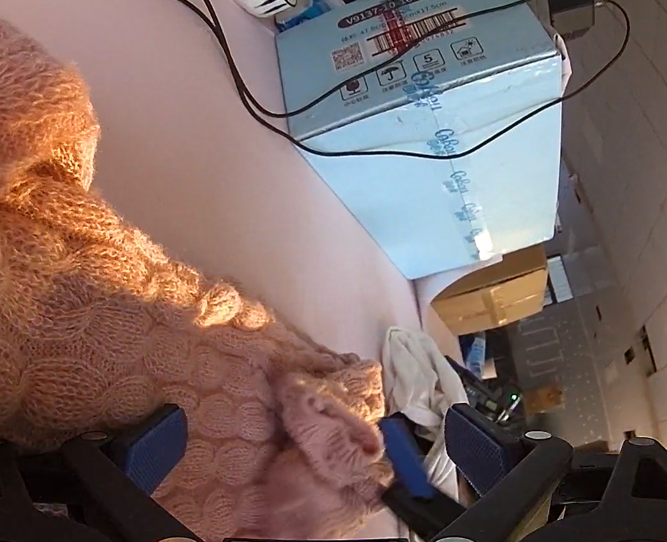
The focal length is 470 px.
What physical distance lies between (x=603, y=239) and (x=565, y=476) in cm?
544.9

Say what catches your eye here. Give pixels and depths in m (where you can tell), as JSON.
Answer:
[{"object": "light blue cardboard box", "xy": [418, 110], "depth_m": 0.426}, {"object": "pink bench", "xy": [203, 161], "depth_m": 0.279}, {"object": "crumpled white garment", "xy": [412, 372], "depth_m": 0.486}, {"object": "ribbed cuff", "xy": [330, 429]}]

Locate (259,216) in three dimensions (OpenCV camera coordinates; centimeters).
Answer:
(-5.2, -3.9, 33.4)

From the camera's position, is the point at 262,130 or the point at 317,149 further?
the point at 317,149

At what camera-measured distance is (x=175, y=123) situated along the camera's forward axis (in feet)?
0.851

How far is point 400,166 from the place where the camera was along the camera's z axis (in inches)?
20.05

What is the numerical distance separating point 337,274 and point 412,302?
1.242 feet

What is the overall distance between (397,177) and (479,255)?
1.051 feet

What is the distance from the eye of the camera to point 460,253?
2.476ft

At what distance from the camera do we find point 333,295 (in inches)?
17.16

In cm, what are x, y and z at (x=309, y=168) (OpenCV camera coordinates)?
(-2.5, -10.6, 48.3)

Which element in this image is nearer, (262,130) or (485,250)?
(262,130)

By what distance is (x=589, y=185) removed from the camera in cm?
455.0

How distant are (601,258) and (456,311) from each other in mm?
4612

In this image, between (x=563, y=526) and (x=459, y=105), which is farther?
(x=459, y=105)

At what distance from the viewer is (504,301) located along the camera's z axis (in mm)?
1109

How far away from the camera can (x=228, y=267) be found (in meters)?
0.274

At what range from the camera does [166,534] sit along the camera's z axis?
0.062 metres
